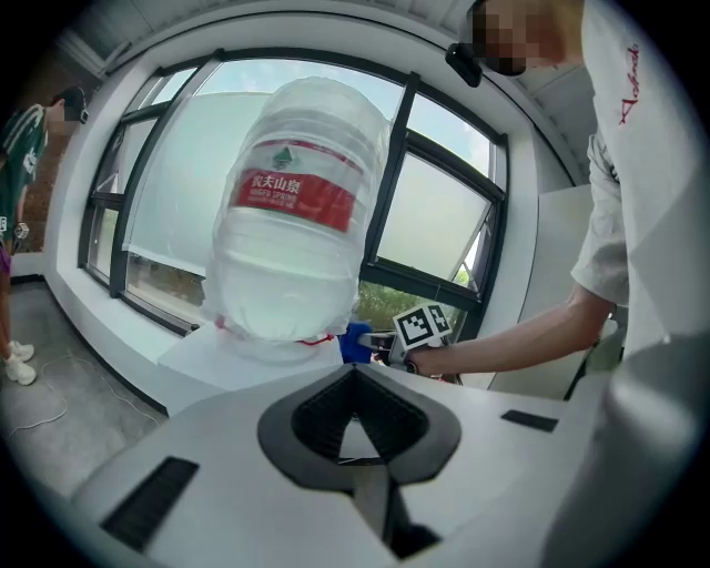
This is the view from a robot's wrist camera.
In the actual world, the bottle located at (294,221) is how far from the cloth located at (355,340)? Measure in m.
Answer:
0.297
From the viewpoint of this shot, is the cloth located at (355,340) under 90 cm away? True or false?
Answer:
True.
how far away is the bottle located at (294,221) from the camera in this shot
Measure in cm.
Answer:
18.3
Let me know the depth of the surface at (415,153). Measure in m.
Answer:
0.842
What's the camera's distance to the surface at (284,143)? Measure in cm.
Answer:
16.4
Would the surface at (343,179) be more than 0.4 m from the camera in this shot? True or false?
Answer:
False.
